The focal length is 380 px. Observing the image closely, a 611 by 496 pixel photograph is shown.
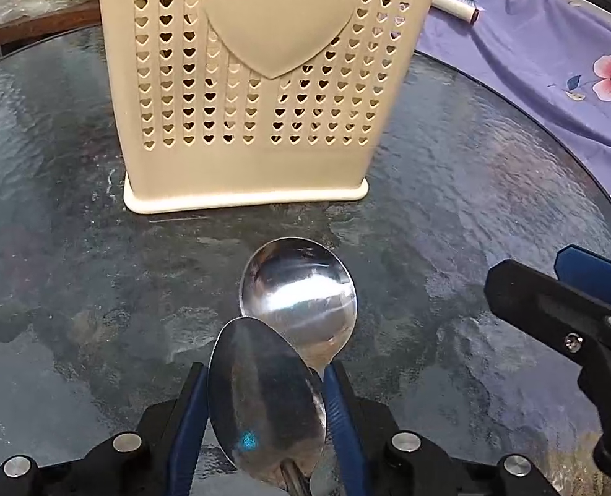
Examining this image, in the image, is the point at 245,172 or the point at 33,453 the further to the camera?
the point at 245,172

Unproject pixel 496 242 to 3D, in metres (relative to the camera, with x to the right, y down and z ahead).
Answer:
(0.121, -0.005, 0.219)

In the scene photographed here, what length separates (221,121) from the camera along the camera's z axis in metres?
0.156

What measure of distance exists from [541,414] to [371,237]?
0.126 m

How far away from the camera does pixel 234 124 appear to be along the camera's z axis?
159mm

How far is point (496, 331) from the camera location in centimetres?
16.9

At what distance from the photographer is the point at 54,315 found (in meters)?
0.131

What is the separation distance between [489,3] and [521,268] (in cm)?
109.9

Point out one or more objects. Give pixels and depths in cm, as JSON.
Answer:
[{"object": "cream utensil holder", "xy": [270, 62], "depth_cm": 13.9}, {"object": "steel spoon", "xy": [266, 404], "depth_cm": 10.5}]

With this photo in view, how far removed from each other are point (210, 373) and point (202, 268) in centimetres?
6.0

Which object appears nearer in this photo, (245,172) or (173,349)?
(173,349)

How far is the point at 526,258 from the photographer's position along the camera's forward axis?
0.706ft

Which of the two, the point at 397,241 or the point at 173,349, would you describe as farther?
the point at 397,241

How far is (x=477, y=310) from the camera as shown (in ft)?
0.580

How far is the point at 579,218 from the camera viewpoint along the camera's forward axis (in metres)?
0.278

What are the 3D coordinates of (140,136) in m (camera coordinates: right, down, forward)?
(-0.070, -0.049, 0.148)

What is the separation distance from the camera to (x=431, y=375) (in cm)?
14.6

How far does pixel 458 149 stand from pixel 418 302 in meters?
0.183
